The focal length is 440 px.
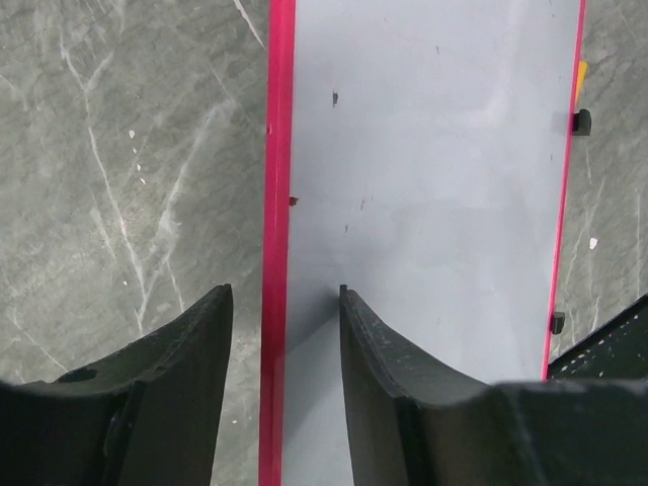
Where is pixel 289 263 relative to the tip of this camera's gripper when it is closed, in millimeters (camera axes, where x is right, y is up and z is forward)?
(2, 12, -14)

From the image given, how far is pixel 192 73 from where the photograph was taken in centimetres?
27.3

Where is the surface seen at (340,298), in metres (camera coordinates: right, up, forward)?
(0.005, -0.019, 0.148)

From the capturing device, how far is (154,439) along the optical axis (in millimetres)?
75

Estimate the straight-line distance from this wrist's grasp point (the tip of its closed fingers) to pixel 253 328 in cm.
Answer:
16.7

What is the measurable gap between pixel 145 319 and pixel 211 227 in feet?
0.247

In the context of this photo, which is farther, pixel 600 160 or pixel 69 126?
pixel 600 160

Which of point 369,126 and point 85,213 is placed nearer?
point 369,126

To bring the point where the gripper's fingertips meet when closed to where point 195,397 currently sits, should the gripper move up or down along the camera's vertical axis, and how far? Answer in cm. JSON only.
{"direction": "down", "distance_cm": 1.8}

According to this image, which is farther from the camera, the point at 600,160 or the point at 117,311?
the point at 600,160

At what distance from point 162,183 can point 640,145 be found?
38.4cm

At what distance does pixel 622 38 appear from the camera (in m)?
0.356

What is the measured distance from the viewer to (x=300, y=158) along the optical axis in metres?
0.134

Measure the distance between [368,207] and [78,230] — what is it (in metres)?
0.202

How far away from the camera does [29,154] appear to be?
0.834ft

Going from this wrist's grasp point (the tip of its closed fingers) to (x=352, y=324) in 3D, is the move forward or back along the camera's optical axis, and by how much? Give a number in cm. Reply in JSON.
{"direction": "back", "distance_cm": 3.1}

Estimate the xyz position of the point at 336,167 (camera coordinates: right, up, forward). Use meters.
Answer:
(0.004, 0.025, 0.146)

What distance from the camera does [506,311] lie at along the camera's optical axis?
0.264 meters

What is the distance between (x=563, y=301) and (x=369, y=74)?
12.16 inches

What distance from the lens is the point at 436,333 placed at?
20.6 centimetres

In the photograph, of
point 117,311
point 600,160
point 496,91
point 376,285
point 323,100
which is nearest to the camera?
point 323,100

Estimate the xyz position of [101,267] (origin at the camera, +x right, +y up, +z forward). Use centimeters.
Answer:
(-14.3, -1.6, 27.4)

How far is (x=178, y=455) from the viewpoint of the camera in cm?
9.0

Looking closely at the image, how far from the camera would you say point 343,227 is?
0.152 metres

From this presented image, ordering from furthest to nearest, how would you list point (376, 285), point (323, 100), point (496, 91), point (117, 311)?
point (117, 311), point (496, 91), point (376, 285), point (323, 100)

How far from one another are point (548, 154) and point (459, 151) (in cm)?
12.4

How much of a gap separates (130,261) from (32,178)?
2.97 inches
